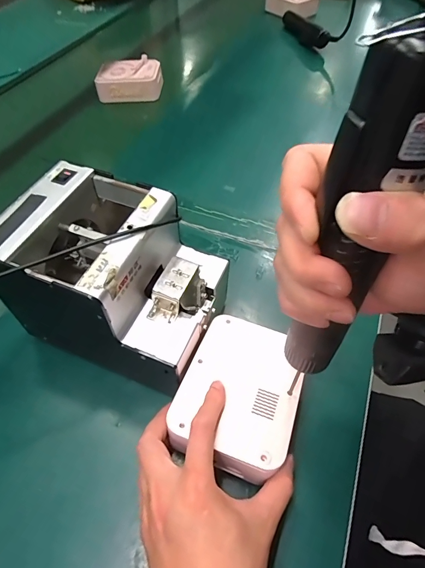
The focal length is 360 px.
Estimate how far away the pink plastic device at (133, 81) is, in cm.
74.3
